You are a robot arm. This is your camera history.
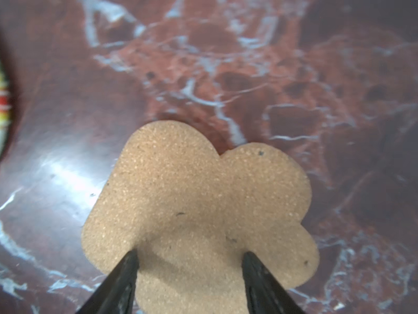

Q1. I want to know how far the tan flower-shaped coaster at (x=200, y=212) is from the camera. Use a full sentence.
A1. The range from the camera to the tan flower-shaped coaster at (x=200, y=212) is 89 mm.

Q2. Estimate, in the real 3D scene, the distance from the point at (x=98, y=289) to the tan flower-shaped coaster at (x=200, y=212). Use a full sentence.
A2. The distance of the point at (x=98, y=289) from the tan flower-shaped coaster at (x=200, y=212) is about 51 mm.

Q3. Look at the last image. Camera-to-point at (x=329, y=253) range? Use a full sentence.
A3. The point at (x=329, y=253) lies at roughly 113 mm from the camera.

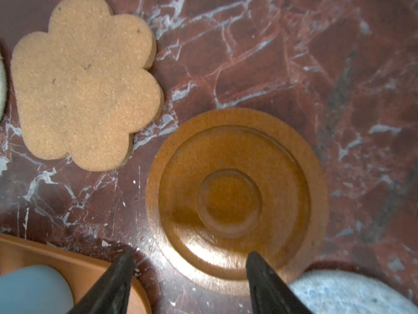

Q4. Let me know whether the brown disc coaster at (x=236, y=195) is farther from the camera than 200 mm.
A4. no

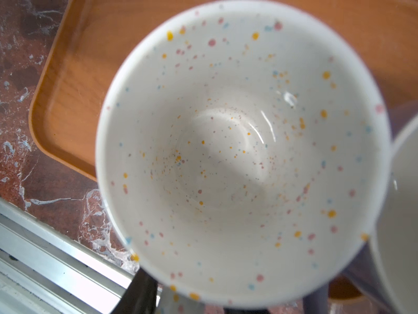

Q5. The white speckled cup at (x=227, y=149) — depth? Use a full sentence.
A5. The scene depth at the white speckled cup at (x=227, y=149) is 133 mm.

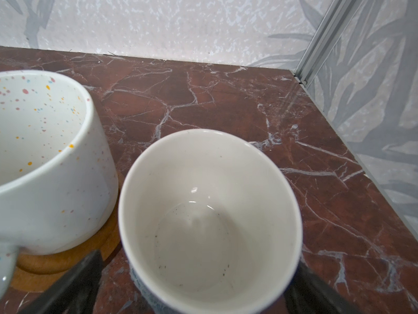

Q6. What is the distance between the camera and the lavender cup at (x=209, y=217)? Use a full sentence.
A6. The lavender cup at (x=209, y=217) has a depth from the camera of 169 mm.

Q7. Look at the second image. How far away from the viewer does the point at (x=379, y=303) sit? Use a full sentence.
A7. From where the picture was taken, the point at (x=379, y=303) is about 114 mm away.

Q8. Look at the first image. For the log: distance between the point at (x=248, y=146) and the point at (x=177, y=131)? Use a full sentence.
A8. The estimated distance from the point at (x=177, y=131) to the point at (x=248, y=146) is 34 mm.

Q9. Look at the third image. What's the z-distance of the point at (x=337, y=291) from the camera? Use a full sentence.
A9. From the lens, the point at (x=337, y=291) is about 138 mm away.

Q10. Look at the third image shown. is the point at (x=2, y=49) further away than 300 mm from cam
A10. no

